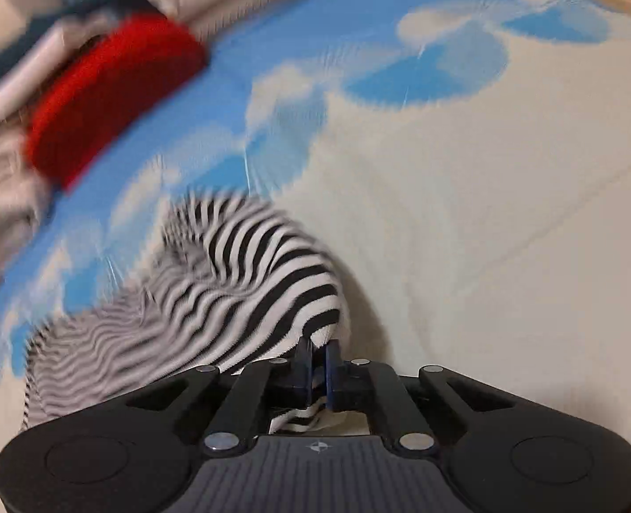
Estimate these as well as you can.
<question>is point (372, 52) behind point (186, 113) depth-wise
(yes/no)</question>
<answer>No</answer>
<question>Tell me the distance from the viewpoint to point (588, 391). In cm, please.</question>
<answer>14.6 centimetres</answer>
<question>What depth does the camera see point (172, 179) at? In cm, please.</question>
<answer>48.7 centimetres</answer>
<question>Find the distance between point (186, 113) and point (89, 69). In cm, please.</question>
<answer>34.2 centimetres</answer>
